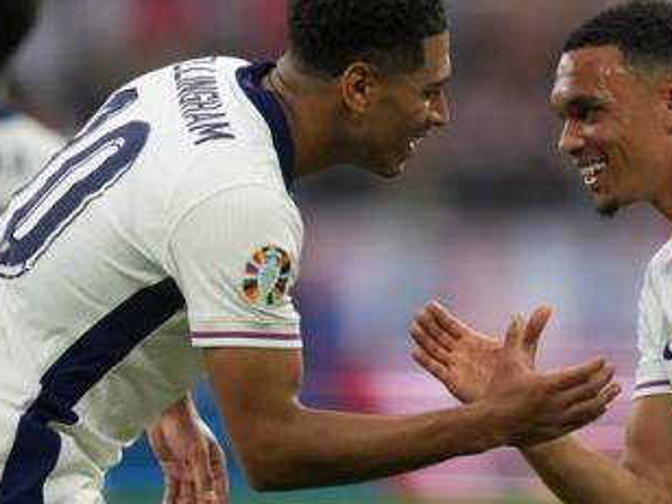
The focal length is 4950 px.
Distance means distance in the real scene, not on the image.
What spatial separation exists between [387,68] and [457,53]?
27.1m

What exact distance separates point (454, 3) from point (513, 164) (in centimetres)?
215

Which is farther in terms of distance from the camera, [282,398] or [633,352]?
[633,352]

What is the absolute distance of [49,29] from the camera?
125 ft

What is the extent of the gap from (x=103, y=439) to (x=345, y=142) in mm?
935

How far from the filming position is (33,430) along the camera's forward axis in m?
11.1

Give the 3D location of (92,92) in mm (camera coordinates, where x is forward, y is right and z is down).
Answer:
(37314, -1830, -1198)

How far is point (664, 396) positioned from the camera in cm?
1302

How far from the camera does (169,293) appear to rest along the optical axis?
1110 cm

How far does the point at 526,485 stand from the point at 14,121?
689 inches

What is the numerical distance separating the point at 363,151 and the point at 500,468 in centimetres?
2225

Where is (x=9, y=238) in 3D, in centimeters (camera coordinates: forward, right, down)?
(1142, -75, -3)

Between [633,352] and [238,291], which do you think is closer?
[238,291]

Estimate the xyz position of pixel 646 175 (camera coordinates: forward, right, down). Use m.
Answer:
(12.78, 0.80, -0.20)

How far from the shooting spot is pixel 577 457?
40.5 ft

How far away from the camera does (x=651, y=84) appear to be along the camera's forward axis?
1287 centimetres

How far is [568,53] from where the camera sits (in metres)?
13.1

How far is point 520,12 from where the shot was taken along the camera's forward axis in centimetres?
3943

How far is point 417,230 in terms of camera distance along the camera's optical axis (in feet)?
121

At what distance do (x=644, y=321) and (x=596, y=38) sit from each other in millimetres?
778
